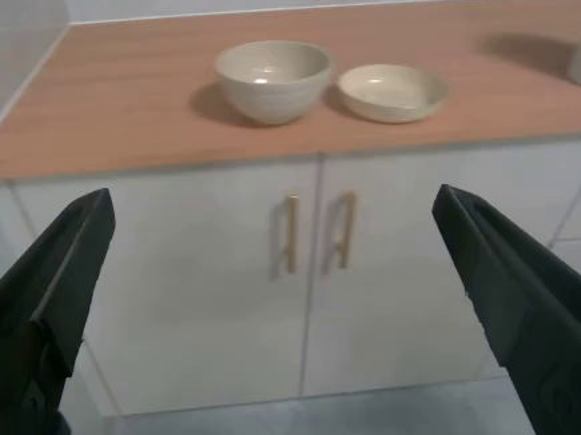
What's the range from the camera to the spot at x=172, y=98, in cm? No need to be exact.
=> 58
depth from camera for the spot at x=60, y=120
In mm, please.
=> 517
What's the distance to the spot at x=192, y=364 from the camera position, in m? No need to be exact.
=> 0.78
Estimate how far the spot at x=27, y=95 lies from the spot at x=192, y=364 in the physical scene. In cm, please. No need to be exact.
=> 53
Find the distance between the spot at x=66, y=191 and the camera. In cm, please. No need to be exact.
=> 48
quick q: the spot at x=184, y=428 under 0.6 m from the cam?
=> no
